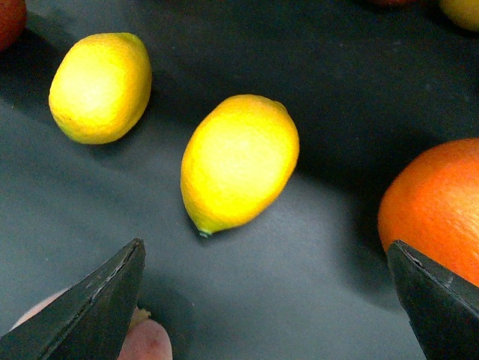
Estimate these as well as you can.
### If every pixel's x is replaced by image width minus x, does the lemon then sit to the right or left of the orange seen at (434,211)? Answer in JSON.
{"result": "right"}

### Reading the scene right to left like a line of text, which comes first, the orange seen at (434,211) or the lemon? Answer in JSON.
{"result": "the orange"}

